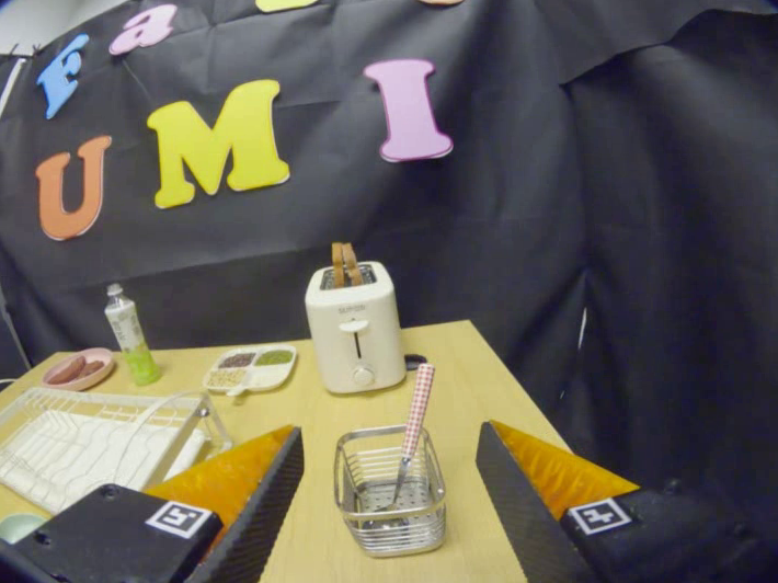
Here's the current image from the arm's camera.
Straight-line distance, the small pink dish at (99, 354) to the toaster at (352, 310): 28.5 in.
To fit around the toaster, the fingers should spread 4.7 in.
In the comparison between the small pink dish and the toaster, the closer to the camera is the toaster.
